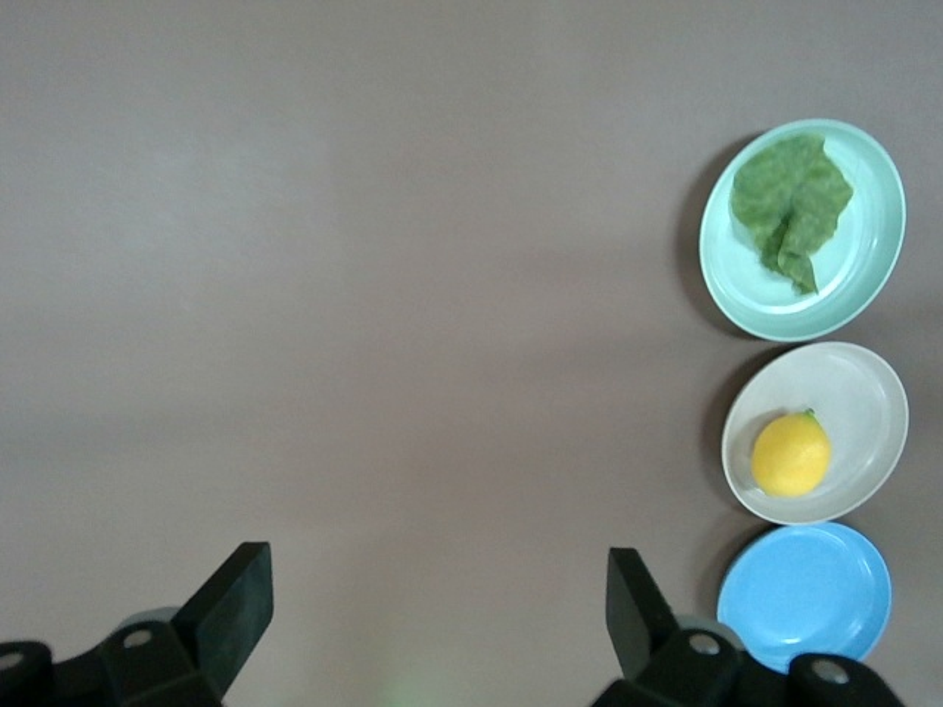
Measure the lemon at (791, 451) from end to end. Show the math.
Physical size ~ 8.0 cm
Edge pixels: (791, 414), (791, 497)
Size in the image = 497 - 414 = 83 px
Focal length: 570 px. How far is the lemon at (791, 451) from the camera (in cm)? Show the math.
Distance = focal length * physical size / size in the image = 570 * 8.0 / 83 = 54.9 cm
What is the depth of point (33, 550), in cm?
56.2
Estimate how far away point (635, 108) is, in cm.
50.7
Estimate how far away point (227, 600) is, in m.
0.124
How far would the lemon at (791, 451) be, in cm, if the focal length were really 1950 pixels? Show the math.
Distance = focal length * physical size / size in the image = 1950 * 8.0 / 83 = 188.0 cm
